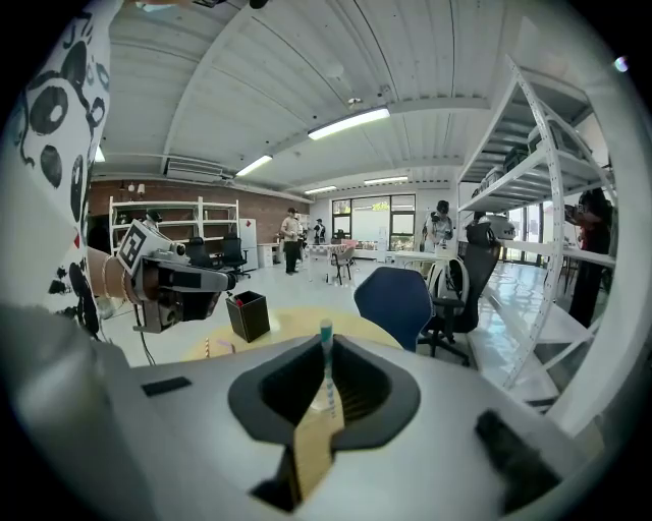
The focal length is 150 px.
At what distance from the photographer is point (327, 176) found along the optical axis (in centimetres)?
437.0

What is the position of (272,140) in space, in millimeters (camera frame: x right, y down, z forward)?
(-1126, -2378, 2512)

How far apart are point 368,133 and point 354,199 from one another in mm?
2867

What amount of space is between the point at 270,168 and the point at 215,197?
1.82 metres

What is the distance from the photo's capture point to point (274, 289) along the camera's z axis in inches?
115.60

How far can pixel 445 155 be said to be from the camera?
8.761 feet

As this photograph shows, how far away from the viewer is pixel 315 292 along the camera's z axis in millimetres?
2826

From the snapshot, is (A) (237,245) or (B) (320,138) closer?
(B) (320,138)

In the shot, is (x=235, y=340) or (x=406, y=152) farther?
(x=406, y=152)

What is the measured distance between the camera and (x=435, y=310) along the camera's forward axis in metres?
1.00

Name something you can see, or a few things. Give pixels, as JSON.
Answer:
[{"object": "straw", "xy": [327, 350]}]

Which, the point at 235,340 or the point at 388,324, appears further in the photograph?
the point at 388,324

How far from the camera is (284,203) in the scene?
18.708 feet

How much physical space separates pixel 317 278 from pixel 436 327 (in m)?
2.94

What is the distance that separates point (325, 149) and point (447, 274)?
3.42 meters

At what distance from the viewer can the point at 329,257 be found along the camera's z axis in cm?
304.0

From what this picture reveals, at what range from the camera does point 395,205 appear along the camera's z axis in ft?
16.32

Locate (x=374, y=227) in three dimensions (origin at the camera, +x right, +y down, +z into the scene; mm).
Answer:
(1580, -1147, 5198)
